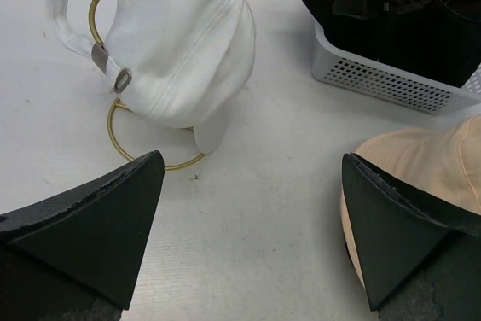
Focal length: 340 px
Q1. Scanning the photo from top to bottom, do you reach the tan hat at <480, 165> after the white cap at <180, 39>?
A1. Yes.

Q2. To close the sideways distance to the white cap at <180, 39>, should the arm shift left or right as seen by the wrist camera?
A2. Left.

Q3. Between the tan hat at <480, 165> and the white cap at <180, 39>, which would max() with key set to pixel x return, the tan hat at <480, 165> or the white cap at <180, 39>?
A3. The tan hat.

